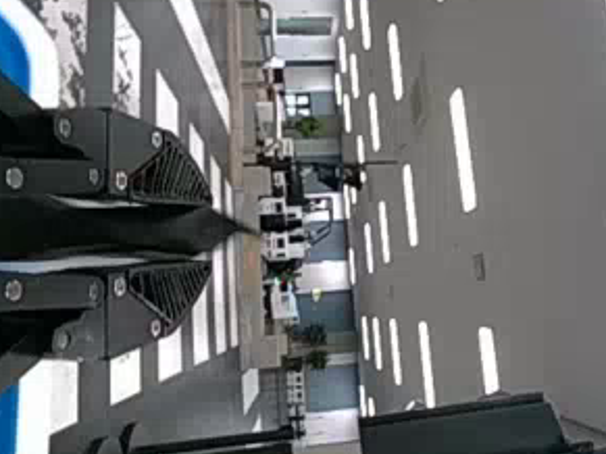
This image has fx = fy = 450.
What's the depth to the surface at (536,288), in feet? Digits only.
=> 10.1
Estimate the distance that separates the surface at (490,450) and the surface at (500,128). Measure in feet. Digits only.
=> 8.9
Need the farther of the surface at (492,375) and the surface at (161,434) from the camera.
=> surface at (492,375)
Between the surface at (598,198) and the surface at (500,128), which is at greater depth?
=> surface at (500,128)
